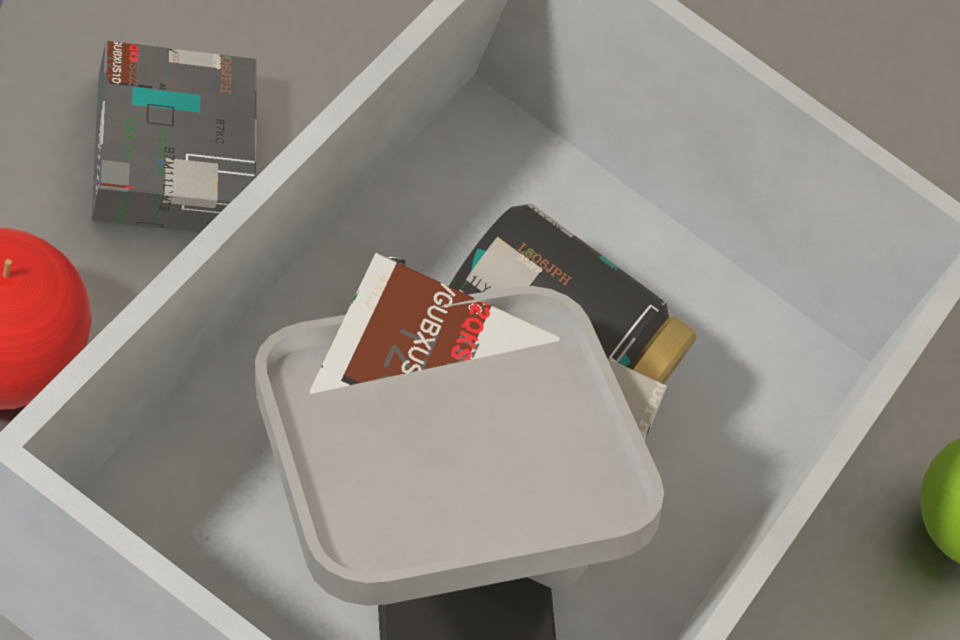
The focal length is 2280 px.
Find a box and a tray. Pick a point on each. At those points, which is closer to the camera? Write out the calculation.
Box: at (172, 135), depth ≈ 103.7 cm
Tray: at (459, 460), depth ≈ 89.3 cm
Comparison: 89.3 < 103.7
Closer: tray
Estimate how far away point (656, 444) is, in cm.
105.2
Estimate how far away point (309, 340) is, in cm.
93.0
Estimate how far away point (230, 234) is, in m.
0.909
